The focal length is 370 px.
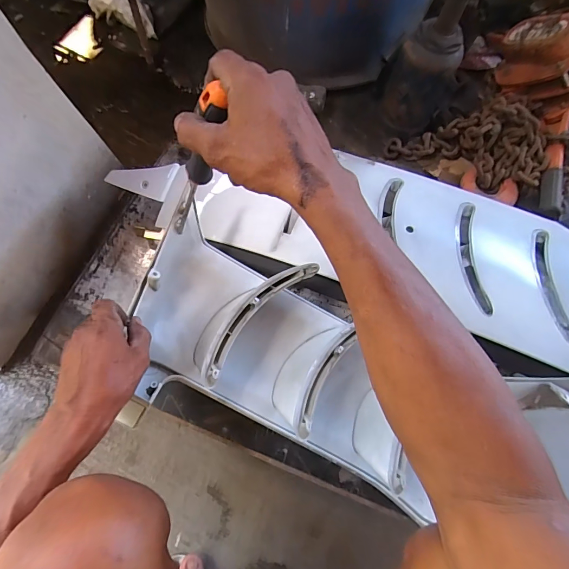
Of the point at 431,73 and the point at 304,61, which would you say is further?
the point at 304,61

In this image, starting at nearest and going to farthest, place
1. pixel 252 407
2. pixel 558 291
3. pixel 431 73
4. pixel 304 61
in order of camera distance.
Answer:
pixel 252 407 < pixel 558 291 < pixel 431 73 < pixel 304 61

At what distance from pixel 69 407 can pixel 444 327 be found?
0.333 meters

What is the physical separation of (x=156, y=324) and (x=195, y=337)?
0.186 feet

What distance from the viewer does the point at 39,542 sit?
0.223m

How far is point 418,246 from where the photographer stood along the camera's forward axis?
0.569m

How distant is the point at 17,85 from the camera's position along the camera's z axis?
1.691 feet

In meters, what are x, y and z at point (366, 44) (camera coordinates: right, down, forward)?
(0.165, -0.484, 0.739)

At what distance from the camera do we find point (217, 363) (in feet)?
1.530

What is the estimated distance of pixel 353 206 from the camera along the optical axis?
0.816ft

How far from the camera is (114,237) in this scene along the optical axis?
62.8 cm

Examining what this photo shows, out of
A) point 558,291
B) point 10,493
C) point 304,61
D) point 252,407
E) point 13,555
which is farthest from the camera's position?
point 304,61

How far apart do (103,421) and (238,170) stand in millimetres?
272

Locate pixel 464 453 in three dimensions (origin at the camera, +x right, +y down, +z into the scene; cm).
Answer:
(10.9, 10.3, 22.8)

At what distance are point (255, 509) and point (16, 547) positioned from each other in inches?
15.59

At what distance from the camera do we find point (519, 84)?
77.7cm

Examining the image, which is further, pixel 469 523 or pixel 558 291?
pixel 558 291

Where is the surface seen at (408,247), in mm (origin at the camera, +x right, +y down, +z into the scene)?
(190, -57, 570)

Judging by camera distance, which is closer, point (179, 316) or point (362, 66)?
point (179, 316)

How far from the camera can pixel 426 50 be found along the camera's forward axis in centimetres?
64.1

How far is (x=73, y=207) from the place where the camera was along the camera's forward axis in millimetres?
641

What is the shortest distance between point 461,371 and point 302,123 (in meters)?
0.195

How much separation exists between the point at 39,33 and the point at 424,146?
937 millimetres
